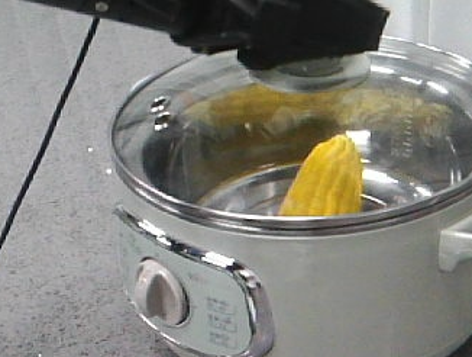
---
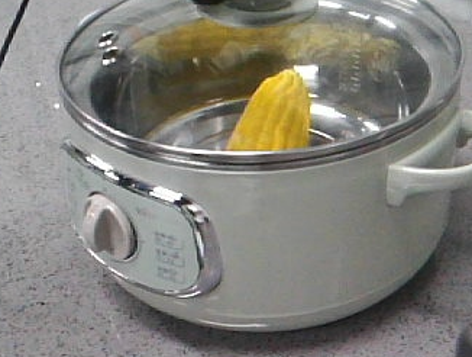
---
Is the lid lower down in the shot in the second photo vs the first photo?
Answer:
No
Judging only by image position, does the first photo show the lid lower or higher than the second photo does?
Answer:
Lower
